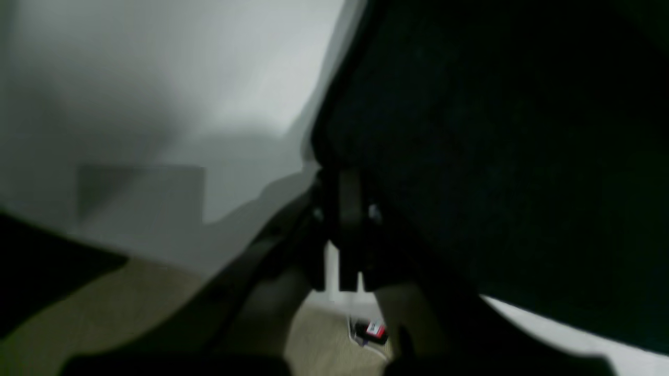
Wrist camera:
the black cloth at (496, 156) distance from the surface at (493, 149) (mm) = 4
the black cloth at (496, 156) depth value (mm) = 130
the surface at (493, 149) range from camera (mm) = 130
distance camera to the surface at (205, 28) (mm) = 116
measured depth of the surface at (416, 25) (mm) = 126
